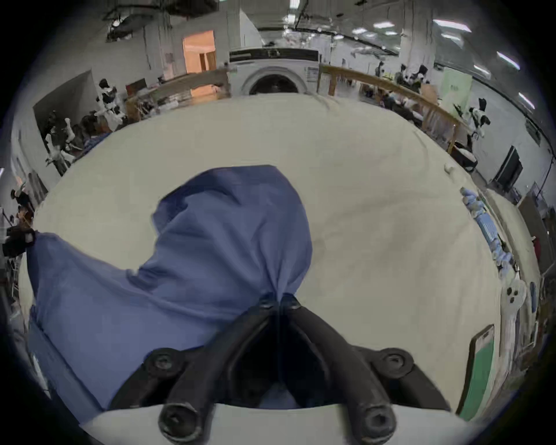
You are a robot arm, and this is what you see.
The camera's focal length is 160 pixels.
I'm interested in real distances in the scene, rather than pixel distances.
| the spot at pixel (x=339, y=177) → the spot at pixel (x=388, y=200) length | 2.9 inches |
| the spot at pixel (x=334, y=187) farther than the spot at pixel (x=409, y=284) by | 2.9 inches |
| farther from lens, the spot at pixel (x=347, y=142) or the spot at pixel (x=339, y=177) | the spot at pixel (x=347, y=142) |
